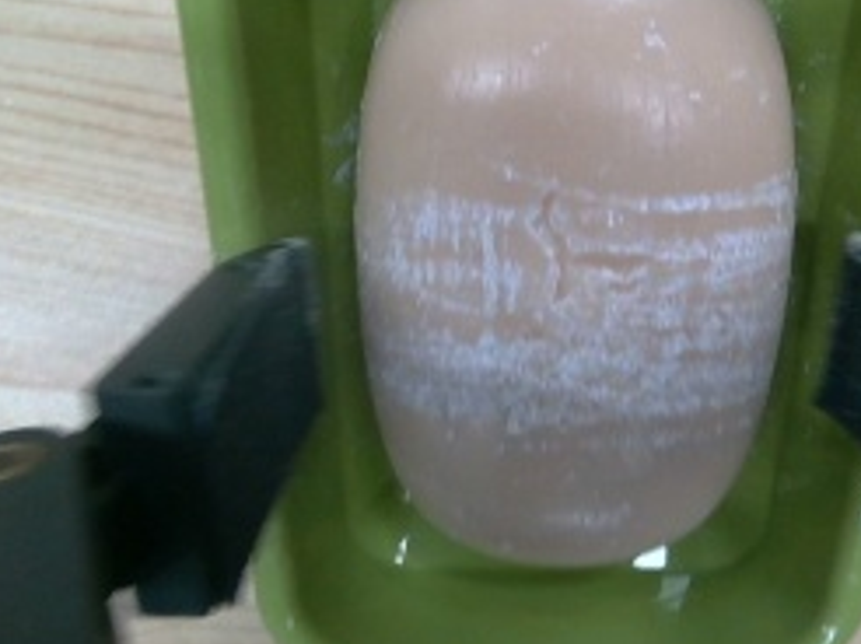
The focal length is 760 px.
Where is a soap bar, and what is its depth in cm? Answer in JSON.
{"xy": [579, 236], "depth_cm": 7.9}
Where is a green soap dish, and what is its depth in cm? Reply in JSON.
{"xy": [225, 26], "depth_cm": 8.5}
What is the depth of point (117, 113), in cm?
12.1
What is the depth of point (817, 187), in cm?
10.3
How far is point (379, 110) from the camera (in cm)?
8.0
